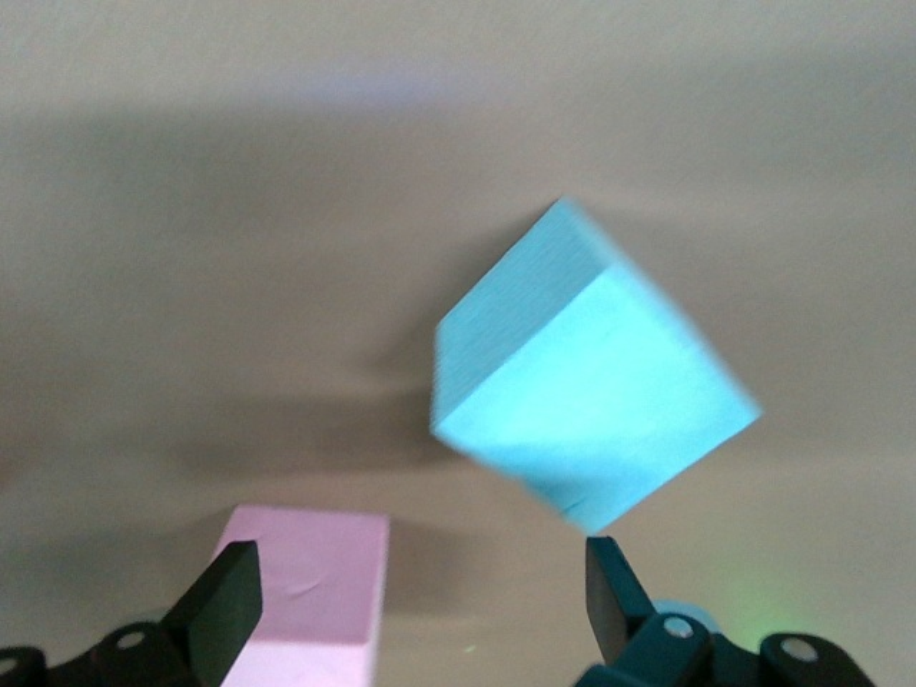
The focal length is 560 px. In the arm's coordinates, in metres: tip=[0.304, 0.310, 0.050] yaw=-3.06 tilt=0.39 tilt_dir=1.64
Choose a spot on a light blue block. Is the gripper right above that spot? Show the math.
Light blue block: at (587, 387)
Spot straight below the gripper: (431, 431)
Error right in the picture ≈ 0.040 m
Error up in the picture ≈ 0.061 m
Picture right, in the arm's axes = (cos(yaw), sin(yaw)) = (cos(-3.06), sin(-3.06)) = (-0.997, -0.082)
Picture up, in the arm's axes = (-sin(yaw), cos(yaw)) = (0.082, -0.997)
Move = error right × picture right + error up × picture up = 0.040 × (-0.997, -0.082) + 0.061 × (0.082, -0.997) = (-0.035, -0.064) m
Goal = tip + move = (0.304, 0.310) + (-0.035, -0.064) = (0.269, 0.246) m
Length of the move = √((-0.035)² + (-0.064)²) = 0.073 m
Lined up (within 0.02 m)? 0.073 ≥ 0.02, so no
